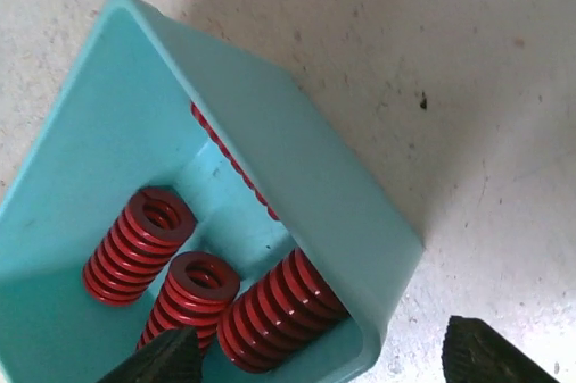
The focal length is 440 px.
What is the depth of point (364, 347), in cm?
8.9
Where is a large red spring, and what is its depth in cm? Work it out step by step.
Location: (155, 224)
Edge pixels: (94, 297), (176, 197)
Span in pixels = √((176 - 94)² + (297 - 197)²) = 129 px
Physical span ≈ 5.8 cm
Distance = focal length · physical span / span in pixels = 440 · 5.8 / 129 = 19.8 cm
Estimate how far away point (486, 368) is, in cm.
7.0
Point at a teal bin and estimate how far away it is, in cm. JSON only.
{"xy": [122, 133], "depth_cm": 15.0}
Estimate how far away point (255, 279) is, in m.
0.189
